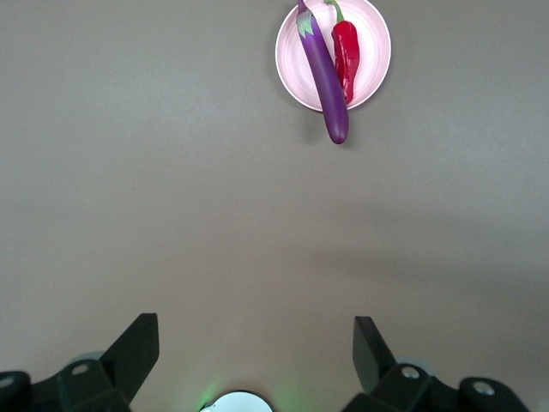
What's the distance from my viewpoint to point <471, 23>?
57.7 cm
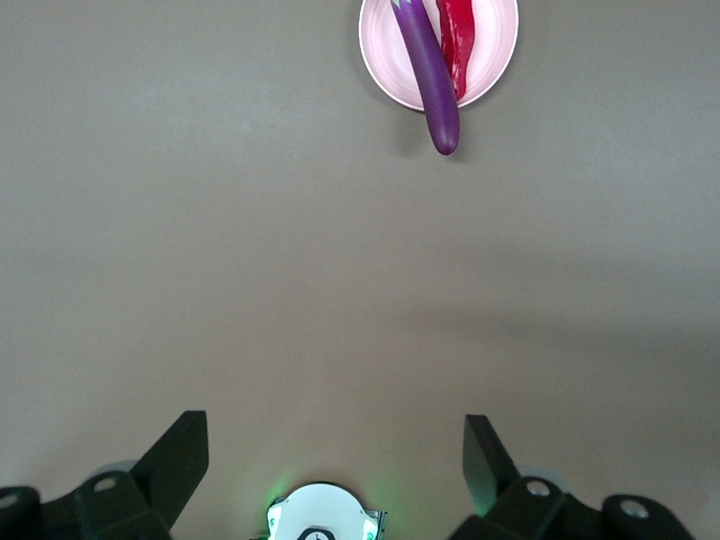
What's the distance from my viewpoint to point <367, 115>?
59.5 cm
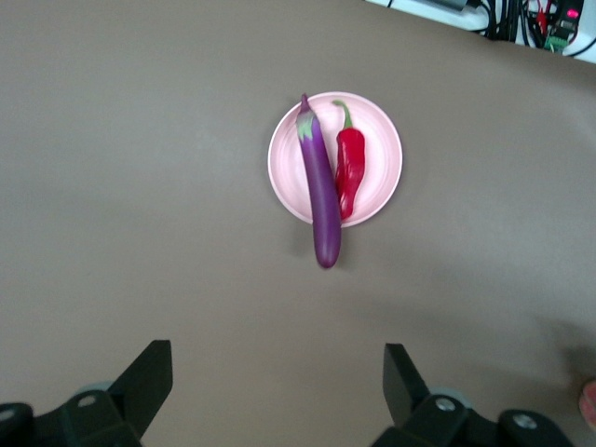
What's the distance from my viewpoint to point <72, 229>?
59.6 cm
